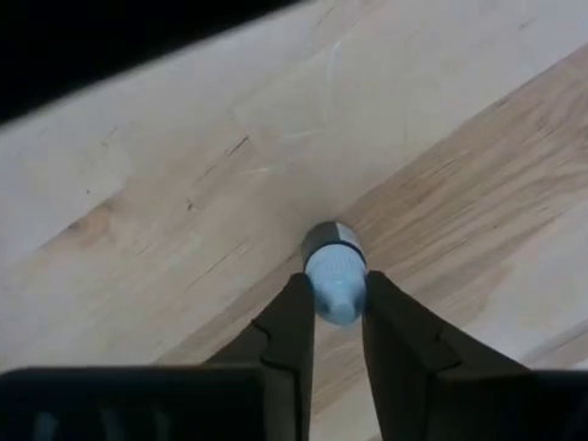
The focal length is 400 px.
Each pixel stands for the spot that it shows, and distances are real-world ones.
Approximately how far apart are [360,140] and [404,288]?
5.6cm

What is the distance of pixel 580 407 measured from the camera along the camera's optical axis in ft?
0.112

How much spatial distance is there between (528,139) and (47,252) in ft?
0.552

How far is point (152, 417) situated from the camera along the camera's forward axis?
36 mm

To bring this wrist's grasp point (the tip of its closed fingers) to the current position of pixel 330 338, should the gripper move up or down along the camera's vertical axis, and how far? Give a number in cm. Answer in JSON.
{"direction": "down", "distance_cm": 2.5}

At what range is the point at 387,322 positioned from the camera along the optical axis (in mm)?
76

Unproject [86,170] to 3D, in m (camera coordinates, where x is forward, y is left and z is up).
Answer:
(0.132, 0.068, 0.016)

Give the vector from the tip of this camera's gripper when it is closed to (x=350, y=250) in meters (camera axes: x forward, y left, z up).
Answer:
(0.003, -0.003, 0.012)

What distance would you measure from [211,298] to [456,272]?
0.089 metres

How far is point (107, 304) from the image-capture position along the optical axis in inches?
5.78

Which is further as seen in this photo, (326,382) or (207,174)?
(326,382)

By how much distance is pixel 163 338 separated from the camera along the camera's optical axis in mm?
151

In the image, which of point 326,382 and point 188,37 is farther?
point 326,382

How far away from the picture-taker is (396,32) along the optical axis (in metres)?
0.118

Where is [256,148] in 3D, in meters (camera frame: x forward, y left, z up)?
(0.129, 0.012, 0.023)

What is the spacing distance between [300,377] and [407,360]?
0.018 meters

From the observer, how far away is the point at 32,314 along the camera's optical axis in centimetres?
14.8

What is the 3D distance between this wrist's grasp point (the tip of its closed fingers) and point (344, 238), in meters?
0.019

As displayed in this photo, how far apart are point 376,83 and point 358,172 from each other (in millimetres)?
28

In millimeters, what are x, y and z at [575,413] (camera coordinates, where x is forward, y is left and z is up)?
(34, -25, -17)

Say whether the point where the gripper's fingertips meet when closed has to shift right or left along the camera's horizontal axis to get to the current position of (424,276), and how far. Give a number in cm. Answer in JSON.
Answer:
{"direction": "right", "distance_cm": 3.4}

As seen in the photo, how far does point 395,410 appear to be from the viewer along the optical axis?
2.92 inches

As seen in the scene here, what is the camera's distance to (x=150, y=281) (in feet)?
0.471

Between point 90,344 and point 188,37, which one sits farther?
point 90,344
